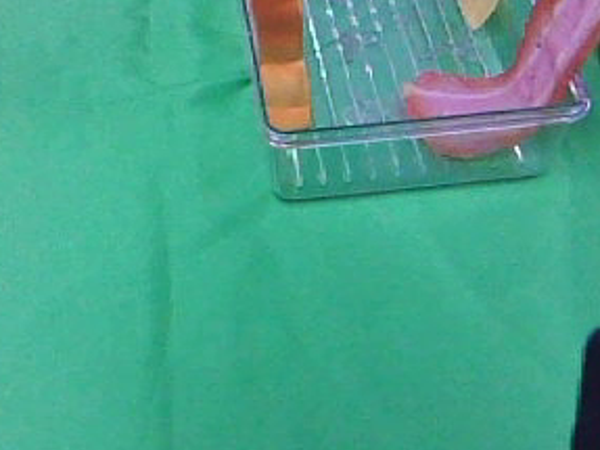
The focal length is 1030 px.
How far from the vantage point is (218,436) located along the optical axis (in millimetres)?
382

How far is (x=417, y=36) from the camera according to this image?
1.663 feet

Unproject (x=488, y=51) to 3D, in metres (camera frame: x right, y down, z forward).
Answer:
(0.091, -0.084, 0.502)

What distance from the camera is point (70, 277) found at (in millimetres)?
419

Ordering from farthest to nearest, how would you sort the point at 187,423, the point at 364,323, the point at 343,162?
the point at 343,162, the point at 364,323, the point at 187,423

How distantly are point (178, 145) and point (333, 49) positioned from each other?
0.311 ft

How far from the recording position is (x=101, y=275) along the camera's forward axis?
1.379 feet

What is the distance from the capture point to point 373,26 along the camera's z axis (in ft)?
1.676

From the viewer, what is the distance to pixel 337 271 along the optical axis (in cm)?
42.6

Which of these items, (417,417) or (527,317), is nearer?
(417,417)

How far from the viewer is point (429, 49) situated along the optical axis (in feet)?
1.647

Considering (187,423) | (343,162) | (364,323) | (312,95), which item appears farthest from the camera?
(312,95)

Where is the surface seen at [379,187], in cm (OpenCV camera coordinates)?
(3.4, -1.6, 45.1)

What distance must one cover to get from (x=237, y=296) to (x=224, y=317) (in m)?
0.011

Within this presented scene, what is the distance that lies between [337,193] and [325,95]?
59 millimetres

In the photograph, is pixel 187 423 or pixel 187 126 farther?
pixel 187 126

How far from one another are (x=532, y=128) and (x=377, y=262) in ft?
0.285

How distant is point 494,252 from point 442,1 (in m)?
0.152

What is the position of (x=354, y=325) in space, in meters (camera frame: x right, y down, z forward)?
(0.021, 0.039, 0.412)

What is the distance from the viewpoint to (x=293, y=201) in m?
0.445

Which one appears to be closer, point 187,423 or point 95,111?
point 187,423

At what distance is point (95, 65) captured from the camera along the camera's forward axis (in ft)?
1.603

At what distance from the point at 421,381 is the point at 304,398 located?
1.76 inches
